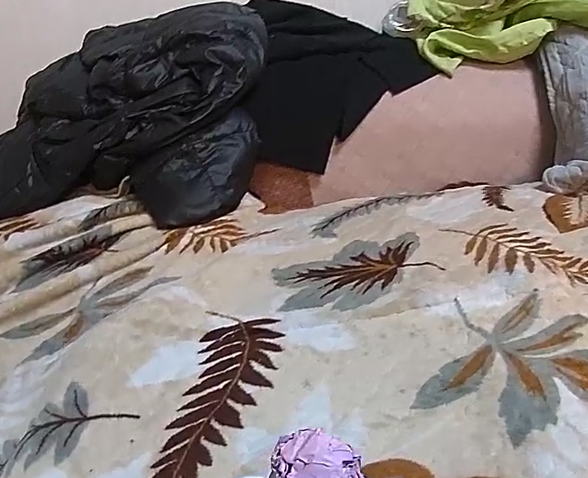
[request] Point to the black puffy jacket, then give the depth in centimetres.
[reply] x=133, y=116, 63.1 centimetres
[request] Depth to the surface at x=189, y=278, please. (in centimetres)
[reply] 46.0
